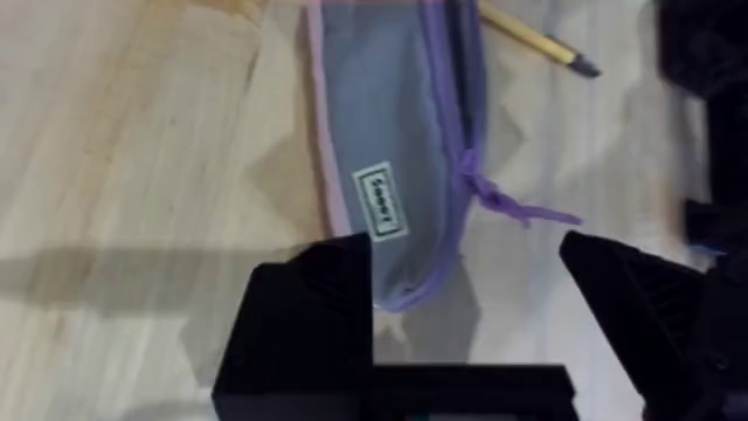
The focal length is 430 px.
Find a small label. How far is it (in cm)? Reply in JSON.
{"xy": [375, 180], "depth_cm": 21.8}
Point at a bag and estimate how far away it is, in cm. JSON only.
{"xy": [399, 70], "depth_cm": 20.0}
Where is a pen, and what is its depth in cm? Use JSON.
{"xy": [497, 18], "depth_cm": 35.4}
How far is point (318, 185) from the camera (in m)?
0.272
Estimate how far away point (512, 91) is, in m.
0.353
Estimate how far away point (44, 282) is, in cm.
20.8
